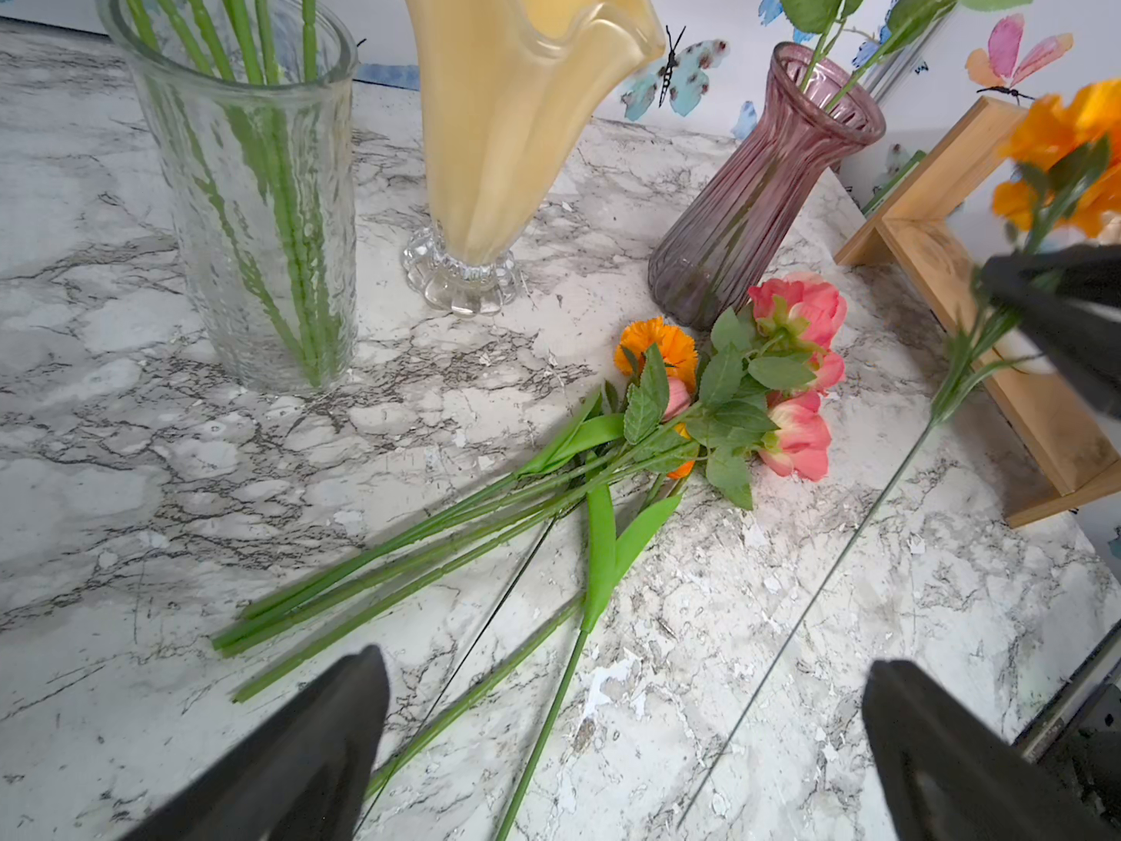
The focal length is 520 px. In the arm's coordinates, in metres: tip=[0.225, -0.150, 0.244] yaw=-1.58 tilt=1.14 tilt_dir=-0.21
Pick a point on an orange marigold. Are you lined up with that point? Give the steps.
Orange marigold: at (1094, 149)
Going straight down, the gripper lands at: (443, 755)
Gap right in the picture ≈ 0.190 m
Gap up in the picture ≈ 0.190 m
Picture right, in the arm's axes = (cos(yaw), sin(yaw)) = (cos(-1.58), sin(-1.58)) = (-0.009, -1.000)
Picture up, in the arm's axes = (-sin(yaw), cos(yaw)) = (1.000, -0.009)
Move = gap right * picture right + gap up * picture up = 0.190 * (-0.009, -1.000) + 0.190 * (1.000, -0.009) = (0.188, -0.192) m
Target = tip + move = (0.225, -0.150) + (0.188, -0.192) = (0.413, -0.342) m
Length of the move = sqrt(0.188^2 + (-0.192)^2) = 0.269 m
Lined up (within 0.02 m)? 0.269 >= 0.02, so no
